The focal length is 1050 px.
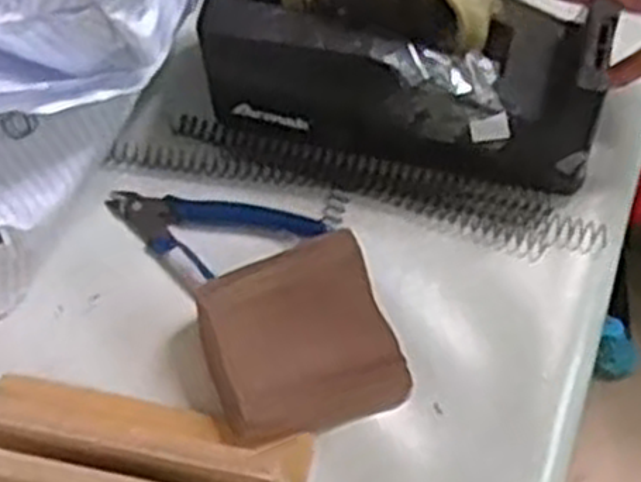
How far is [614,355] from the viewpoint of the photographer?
1365 millimetres

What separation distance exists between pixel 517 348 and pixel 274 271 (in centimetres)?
13.3

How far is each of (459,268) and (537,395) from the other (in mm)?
77

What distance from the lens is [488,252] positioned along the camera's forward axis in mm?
551

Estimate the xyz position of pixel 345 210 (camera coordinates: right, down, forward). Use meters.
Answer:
(0.014, -0.016, 0.559)

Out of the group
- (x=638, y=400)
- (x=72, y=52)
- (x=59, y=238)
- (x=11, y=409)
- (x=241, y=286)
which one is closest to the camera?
(x=11, y=409)

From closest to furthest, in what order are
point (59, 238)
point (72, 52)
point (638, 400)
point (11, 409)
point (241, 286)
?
point (11, 409)
point (72, 52)
point (241, 286)
point (59, 238)
point (638, 400)

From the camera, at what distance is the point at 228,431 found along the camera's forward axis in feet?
1.648

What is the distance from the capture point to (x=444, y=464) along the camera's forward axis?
0.509 meters

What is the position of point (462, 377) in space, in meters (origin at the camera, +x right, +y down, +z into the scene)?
(0.072, 0.069, 0.528)

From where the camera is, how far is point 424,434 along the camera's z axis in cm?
51.4

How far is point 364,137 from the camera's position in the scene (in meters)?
0.566

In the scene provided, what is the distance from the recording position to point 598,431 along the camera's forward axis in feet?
4.419

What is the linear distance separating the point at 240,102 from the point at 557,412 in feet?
0.758

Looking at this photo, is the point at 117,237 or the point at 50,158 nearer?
the point at 50,158

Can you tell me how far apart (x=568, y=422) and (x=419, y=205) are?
0.139 m

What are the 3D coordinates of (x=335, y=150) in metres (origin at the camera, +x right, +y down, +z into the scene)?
(0.009, -0.049, 0.568)

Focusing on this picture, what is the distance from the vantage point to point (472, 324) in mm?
538

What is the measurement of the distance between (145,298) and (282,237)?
7.8 cm

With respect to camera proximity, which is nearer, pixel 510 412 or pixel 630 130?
pixel 510 412

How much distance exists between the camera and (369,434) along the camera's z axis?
1.675 ft

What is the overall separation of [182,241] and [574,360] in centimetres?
21.4
